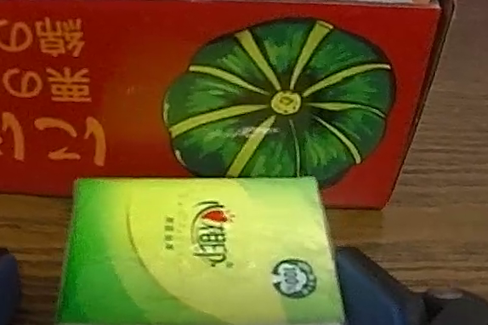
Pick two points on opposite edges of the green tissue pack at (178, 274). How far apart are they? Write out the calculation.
True size: about 5.7 cm
Edges: (62, 275), (335, 274)
Size in the image = sqrt((335 - 62)^2 + (275 - 274)^2) = 273 px
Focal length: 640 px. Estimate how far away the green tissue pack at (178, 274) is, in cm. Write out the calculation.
Distance from the camera = focal length * true size / size in the image = 640 * 5.7 / 273 = 13.4 cm
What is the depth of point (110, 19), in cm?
14.6
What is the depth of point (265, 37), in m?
0.146
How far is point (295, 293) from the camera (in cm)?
12.4
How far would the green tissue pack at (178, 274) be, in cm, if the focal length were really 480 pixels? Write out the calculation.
Distance from the camera = focal length * true size / size in the image = 480 * 5.7 / 273 = 10.0 cm
